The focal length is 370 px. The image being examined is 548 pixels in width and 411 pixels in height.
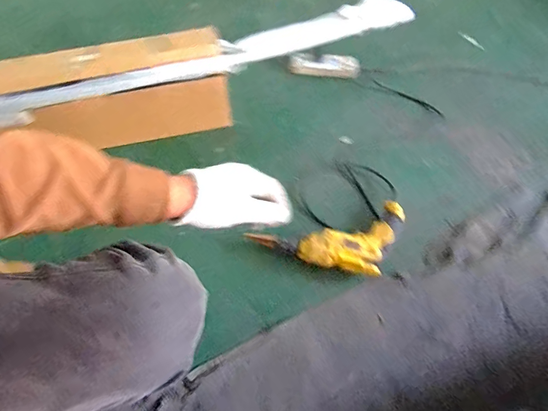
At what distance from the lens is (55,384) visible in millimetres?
298

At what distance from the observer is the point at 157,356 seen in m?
0.32

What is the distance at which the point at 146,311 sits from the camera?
0.31 m

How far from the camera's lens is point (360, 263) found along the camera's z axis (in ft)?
2.52

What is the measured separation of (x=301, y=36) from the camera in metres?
0.81

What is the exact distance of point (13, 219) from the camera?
1.104 feet

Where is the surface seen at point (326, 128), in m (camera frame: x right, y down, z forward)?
(0.137, -0.201, 0.970)

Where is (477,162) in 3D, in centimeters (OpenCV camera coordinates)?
(48.9, -10.4, 91.9)

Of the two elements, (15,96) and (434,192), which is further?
(434,192)

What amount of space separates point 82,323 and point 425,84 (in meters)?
0.98

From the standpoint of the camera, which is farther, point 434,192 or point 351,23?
point 434,192

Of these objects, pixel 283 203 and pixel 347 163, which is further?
pixel 347 163

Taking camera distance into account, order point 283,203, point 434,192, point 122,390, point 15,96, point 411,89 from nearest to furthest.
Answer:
point 122,390 < point 283,203 < point 15,96 < point 434,192 < point 411,89

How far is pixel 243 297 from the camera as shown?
777mm

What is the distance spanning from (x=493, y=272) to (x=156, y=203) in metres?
0.74

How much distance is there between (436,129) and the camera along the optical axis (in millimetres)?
957

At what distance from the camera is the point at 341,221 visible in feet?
2.81

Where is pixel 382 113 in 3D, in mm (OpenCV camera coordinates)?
(279, -238, 974)

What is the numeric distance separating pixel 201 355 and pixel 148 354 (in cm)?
45.5

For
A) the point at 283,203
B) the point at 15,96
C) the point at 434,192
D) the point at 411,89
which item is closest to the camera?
the point at 283,203

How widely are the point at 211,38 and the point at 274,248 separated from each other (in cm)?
48.3

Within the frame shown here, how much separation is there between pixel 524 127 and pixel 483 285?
0.42 m

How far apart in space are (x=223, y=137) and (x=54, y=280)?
66.3cm
